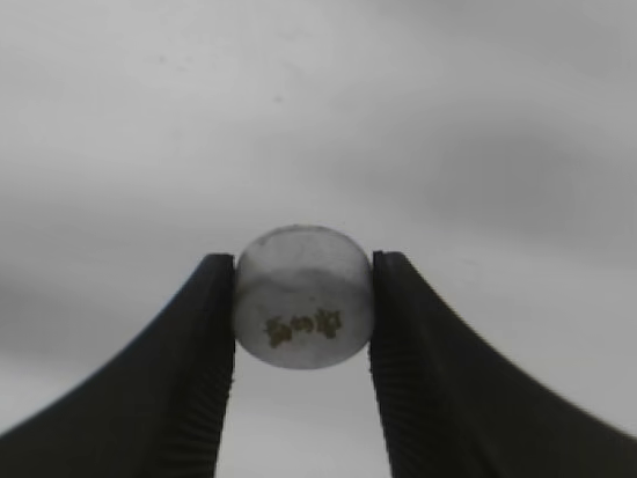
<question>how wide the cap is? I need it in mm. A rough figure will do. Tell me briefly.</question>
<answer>Just about 27 millimetres.</answer>
